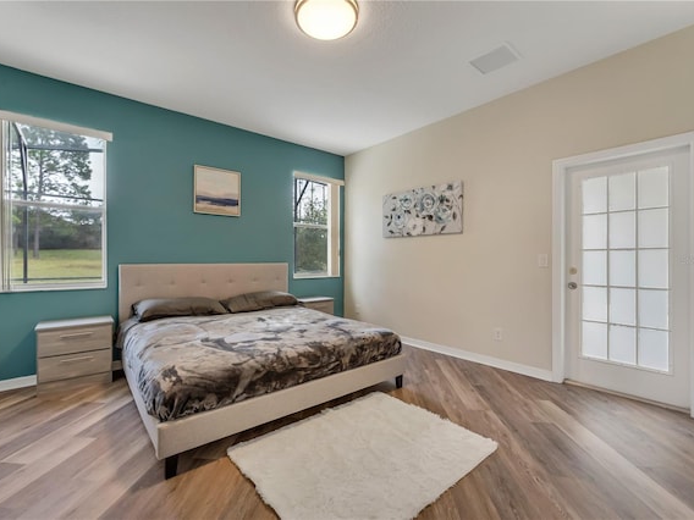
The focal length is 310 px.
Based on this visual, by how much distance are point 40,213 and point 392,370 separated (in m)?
3.49

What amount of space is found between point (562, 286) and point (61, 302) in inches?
182

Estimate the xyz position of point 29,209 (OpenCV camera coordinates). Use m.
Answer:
(-2.88, -0.46, 2.72)

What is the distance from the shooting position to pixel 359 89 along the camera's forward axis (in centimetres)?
305

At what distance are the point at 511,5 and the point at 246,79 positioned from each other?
2.14m

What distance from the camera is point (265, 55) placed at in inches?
98.3

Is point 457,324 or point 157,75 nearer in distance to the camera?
point 157,75

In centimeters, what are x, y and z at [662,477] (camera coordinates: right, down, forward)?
(163, 113, 170)

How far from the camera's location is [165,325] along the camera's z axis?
2614 mm

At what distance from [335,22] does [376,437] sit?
2.61m

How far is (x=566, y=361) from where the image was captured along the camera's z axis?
301 cm

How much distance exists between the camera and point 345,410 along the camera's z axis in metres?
2.30

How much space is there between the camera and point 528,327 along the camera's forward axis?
124 inches

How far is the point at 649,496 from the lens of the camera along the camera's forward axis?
5.15ft

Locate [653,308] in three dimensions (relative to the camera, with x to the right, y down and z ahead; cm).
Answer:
(241, 38, 259)

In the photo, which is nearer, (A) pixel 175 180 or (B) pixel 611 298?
(B) pixel 611 298

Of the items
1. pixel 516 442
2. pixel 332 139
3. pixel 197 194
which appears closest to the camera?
pixel 516 442

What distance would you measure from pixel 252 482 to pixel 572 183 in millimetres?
3430

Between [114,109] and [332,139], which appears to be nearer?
[114,109]

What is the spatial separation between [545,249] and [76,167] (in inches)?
180

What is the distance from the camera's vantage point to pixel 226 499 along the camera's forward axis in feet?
4.76

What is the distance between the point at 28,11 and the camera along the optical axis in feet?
6.59

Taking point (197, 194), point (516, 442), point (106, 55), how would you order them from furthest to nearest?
point (197, 194), point (106, 55), point (516, 442)
